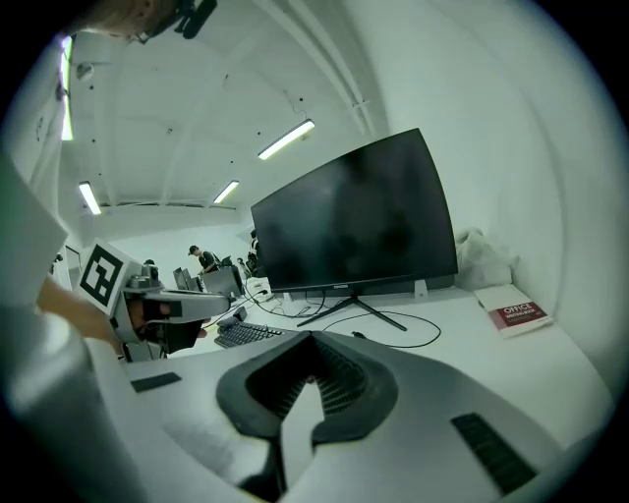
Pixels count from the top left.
far object the spot at [192, 164] vs the spot at [217, 173]: the spot at [217, 173]
the spot at [186, 232] camera range: 3.47 m
the spot at [328, 261] z-depth: 0.43 m
camera depth of the spot at [344, 127]: 2.30 m
